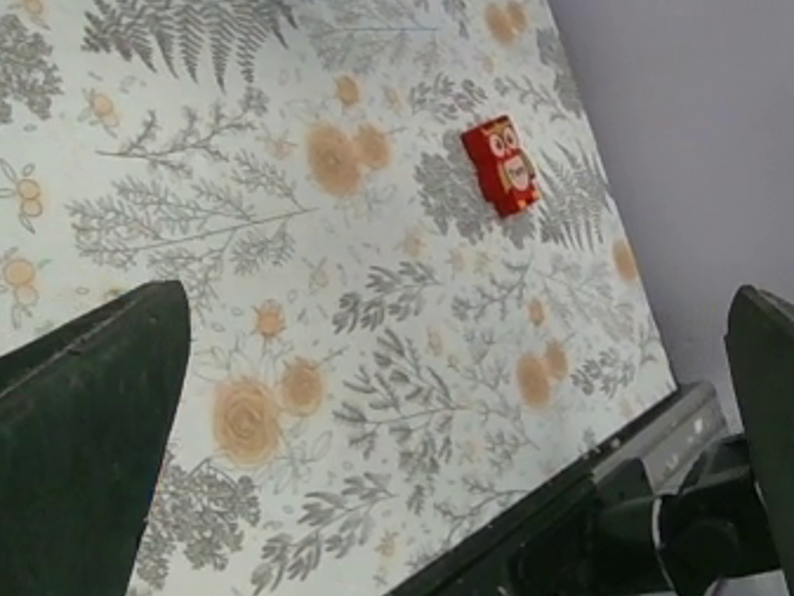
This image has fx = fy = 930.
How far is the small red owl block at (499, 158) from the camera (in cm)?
68.3
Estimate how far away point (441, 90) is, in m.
0.676
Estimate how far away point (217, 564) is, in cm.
40.3
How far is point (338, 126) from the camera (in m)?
0.567
